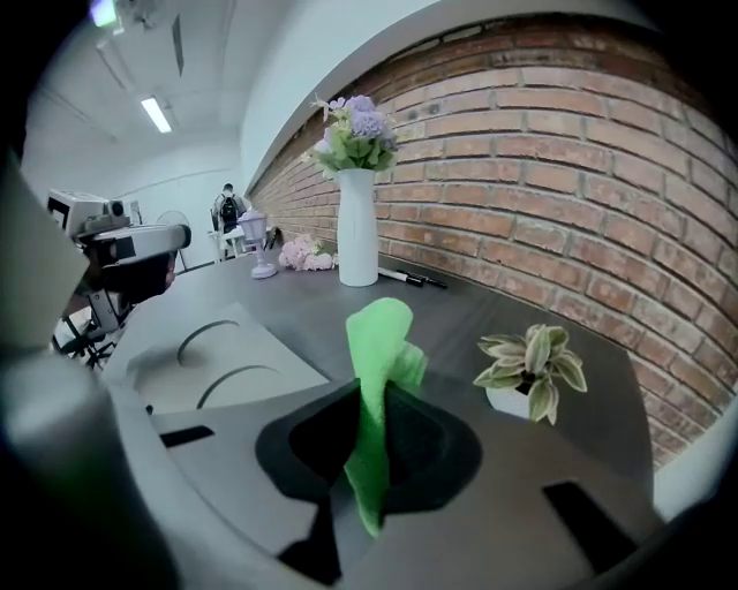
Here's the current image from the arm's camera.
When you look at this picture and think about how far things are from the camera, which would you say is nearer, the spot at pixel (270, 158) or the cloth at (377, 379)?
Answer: Pretty sure it's the cloth at (377, 379).
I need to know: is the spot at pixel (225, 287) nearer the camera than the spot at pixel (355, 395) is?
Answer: nope
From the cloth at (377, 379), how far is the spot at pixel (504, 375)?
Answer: I get 9.6 cm.
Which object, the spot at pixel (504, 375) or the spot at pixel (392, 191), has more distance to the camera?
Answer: The spot at pixel (392, 191), I'd say.
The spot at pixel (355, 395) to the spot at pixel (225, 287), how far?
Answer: 49.5 cm
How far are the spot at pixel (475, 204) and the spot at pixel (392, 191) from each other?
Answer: Roughly 26.5 cm.
